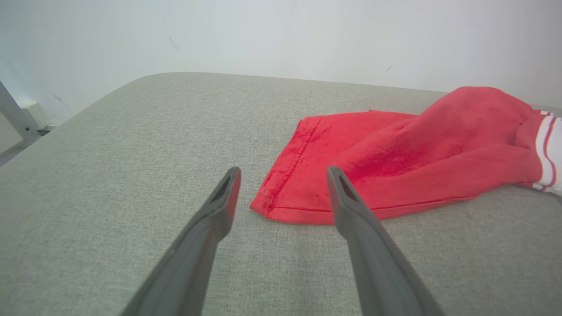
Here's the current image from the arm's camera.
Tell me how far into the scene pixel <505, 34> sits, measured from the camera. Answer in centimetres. 49.4 cm
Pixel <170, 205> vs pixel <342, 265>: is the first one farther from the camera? Yes
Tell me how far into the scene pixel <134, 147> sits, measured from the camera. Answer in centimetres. 23.3 cm
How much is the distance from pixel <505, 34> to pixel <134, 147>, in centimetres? 84.2 cm
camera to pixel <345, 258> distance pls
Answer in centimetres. 15.9 cm
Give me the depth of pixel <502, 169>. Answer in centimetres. 19.8 cm
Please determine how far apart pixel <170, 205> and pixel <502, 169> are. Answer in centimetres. 31.8 cm
